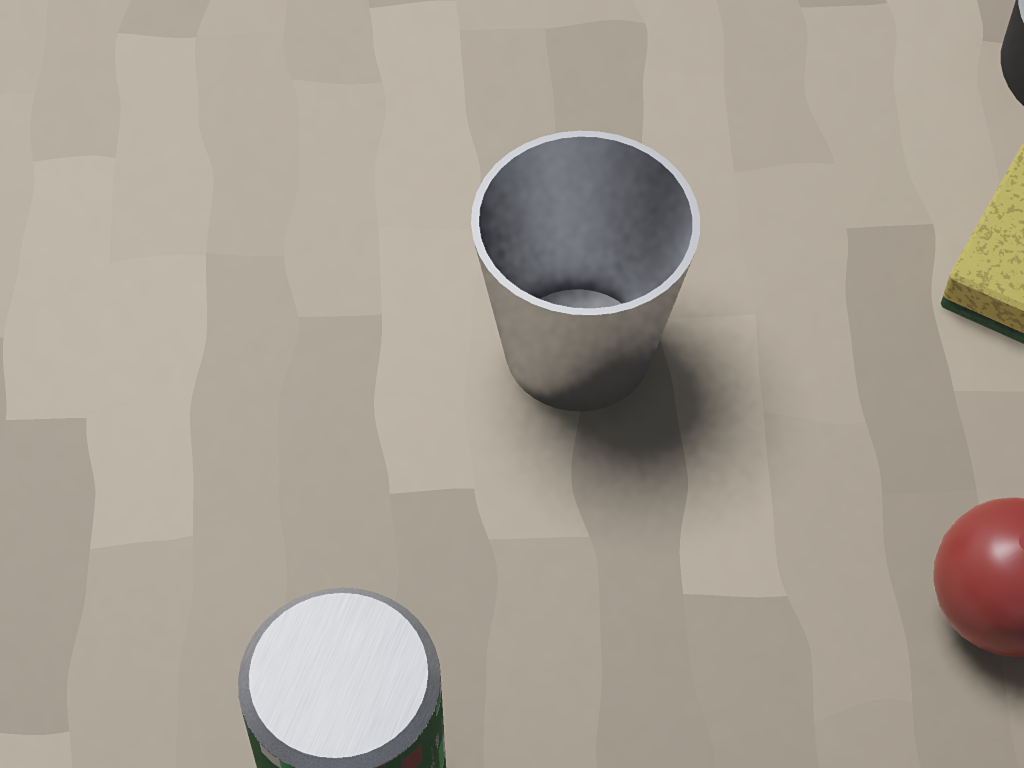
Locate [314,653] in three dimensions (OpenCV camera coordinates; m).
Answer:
(-0.064, 0.088, 0.669)

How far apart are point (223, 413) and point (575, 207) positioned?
17.1 cm

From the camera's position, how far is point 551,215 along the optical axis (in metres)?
0.853

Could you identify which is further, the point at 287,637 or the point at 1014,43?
the point at 1014,43

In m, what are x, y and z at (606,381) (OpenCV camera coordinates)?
(0.039, -0.001, 0.837)

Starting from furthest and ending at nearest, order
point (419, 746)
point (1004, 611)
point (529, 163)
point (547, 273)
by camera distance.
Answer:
point (547, 273)
point (529, 163)
point (1004, 611)
point (419, 746)

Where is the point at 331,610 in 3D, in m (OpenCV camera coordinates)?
(-0.060, 0.075, 0.677)

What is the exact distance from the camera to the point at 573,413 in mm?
861

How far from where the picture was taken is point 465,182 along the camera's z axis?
0.926 meters

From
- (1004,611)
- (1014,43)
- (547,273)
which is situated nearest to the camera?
(1004,611)

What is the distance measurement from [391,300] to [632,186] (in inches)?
4.88

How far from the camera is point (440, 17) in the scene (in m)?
0.979

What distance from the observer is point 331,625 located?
67.4 centimetres

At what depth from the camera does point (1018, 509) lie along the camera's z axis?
777 millimetres

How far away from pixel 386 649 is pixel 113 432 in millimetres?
233

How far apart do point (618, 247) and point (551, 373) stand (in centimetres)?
6.9

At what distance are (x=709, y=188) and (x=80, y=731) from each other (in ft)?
1.197

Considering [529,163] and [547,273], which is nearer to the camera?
[529,163]

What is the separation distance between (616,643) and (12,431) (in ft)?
0.876

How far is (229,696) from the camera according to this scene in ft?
2.600

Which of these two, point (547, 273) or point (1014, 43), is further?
point (1014, 43)

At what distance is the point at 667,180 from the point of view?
32.19 inches

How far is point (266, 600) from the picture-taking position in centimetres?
81.4
